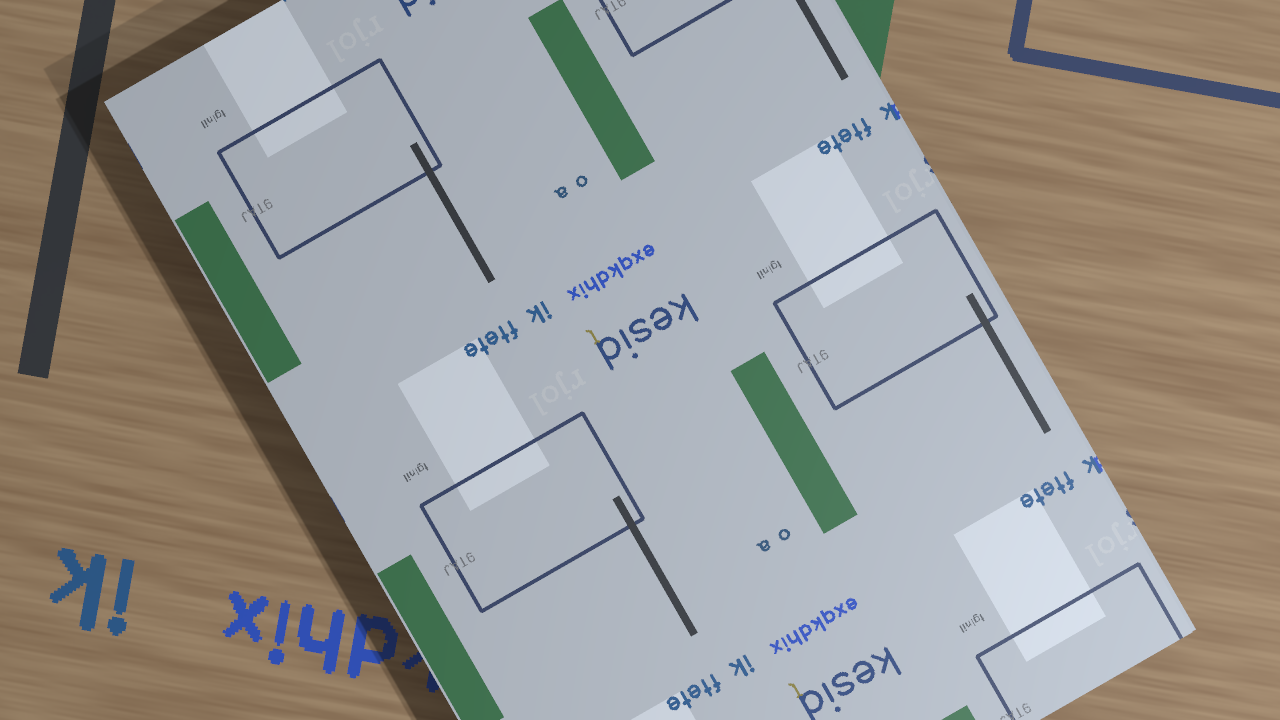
[request] Say the depth of the point at 1077,571.
[reply] 60.8 cm.
[request] Say the depth of the point at 493,174.
[reply] 60.8 cm.
[request] Say the depth of the point at 259,341.
[reply] 60.8 cm.
